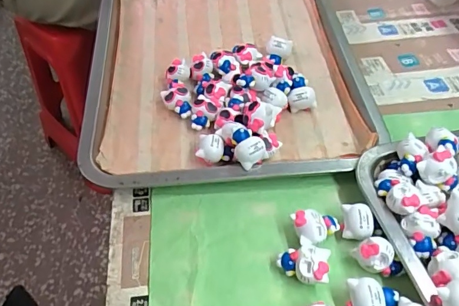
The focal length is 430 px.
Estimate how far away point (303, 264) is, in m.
0.28
